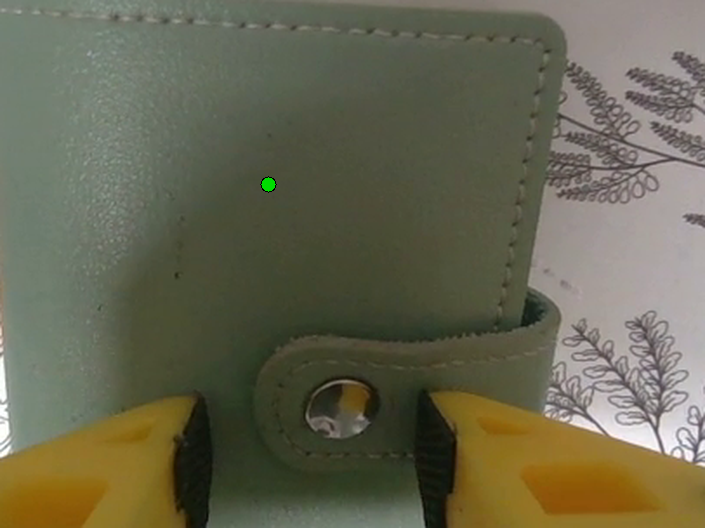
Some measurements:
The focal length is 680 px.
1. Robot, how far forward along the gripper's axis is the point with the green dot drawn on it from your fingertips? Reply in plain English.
Close to 0.7 cm.
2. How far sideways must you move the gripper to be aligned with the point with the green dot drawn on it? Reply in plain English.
0.6 cm left, more or less.
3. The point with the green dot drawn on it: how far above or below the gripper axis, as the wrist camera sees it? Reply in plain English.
Shift 3.4 cm up to line up.
